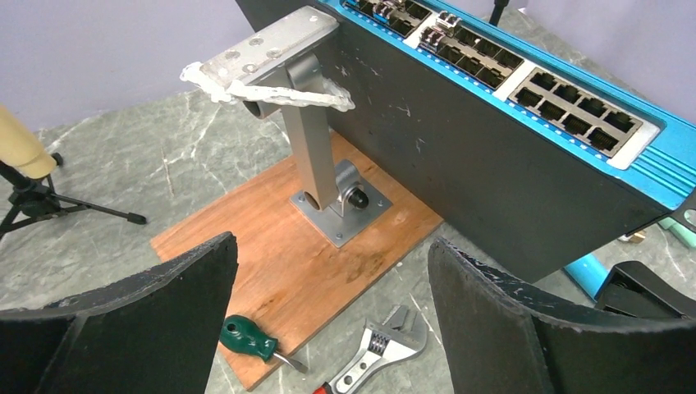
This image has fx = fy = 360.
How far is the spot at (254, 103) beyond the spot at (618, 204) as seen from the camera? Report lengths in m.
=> The gap is 0.073 m.
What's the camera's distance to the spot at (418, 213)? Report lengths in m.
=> The depth is 0.471 m.
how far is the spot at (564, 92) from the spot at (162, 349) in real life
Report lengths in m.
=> I get 0.216 m.
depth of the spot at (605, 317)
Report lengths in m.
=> Close to 0.071 m.
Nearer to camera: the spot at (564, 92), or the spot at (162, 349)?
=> Going with the spot at (162, 349).
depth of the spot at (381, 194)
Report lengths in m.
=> About 0.484 m.
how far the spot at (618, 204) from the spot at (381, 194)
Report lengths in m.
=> 0.320 m or so.
